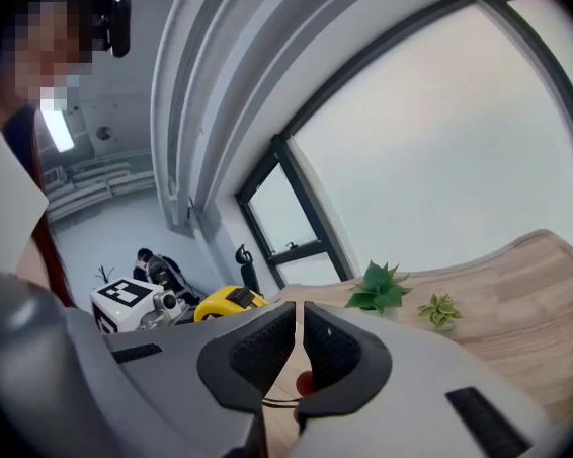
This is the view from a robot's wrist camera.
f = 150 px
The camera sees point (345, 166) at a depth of 0.855 meters.
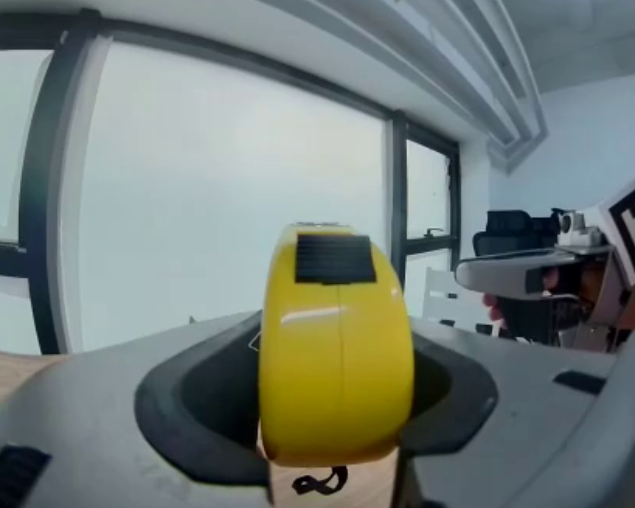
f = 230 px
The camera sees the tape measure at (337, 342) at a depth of 0.079 meters.
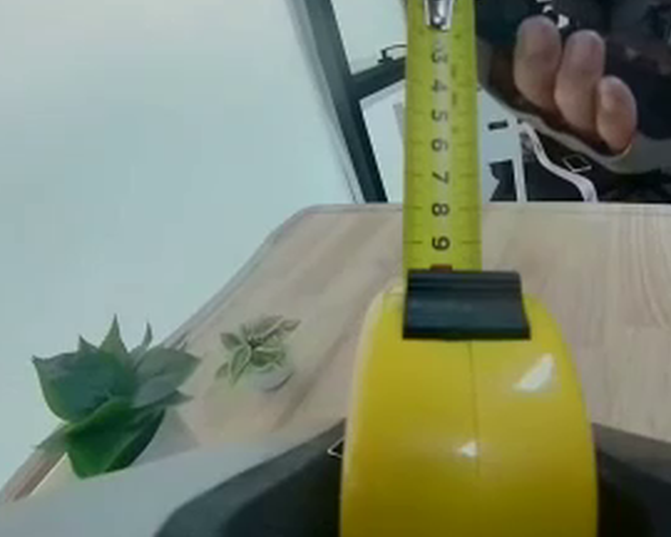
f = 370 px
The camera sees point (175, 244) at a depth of 0.973 meters.
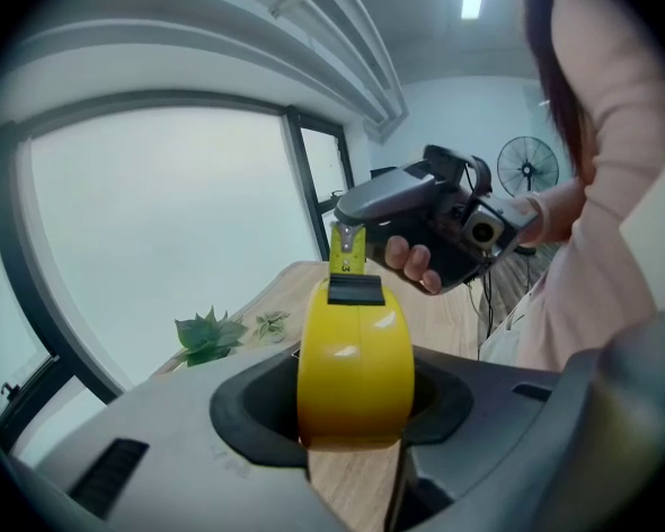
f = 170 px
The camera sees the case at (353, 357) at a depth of 0.066 meters.
